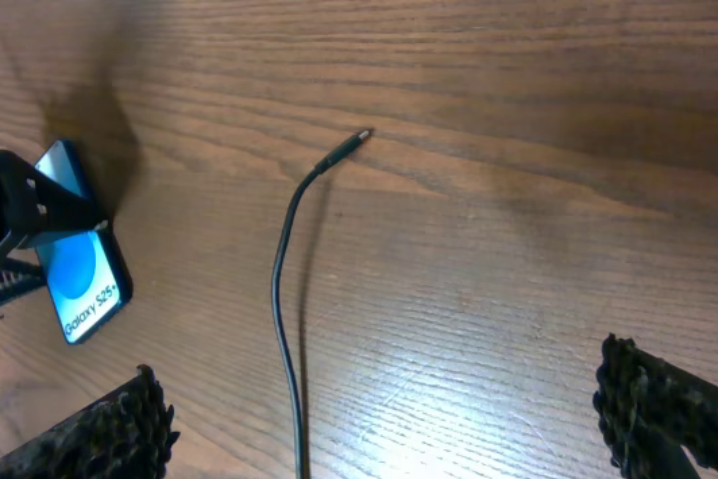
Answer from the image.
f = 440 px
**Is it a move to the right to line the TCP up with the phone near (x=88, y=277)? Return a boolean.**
False

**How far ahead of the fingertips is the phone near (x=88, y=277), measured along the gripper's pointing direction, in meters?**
0.212 m.

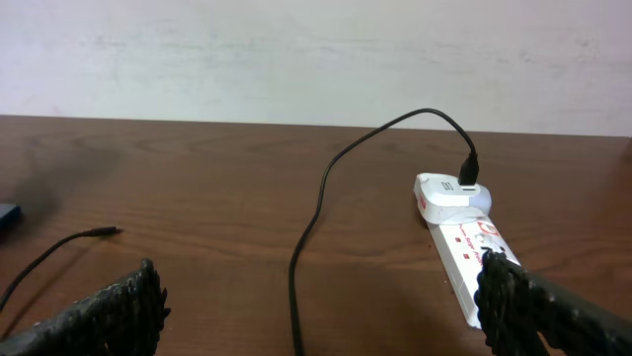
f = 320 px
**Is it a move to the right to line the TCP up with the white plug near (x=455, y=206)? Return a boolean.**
True

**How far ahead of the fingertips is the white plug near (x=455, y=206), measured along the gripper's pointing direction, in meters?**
0.213 m.

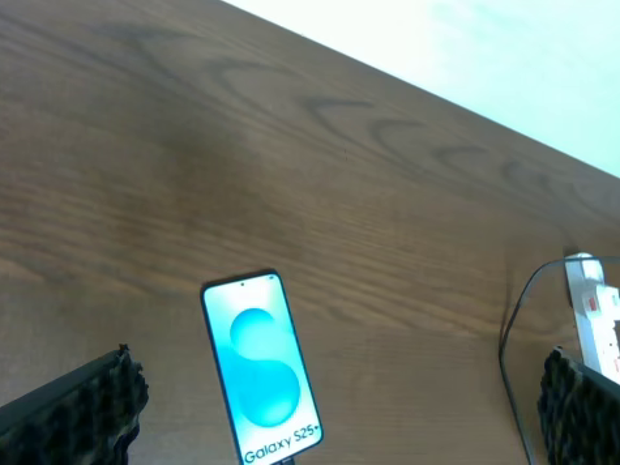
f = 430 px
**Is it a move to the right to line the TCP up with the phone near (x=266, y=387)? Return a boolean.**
False

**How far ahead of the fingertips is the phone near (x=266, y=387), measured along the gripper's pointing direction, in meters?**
0.198 m.

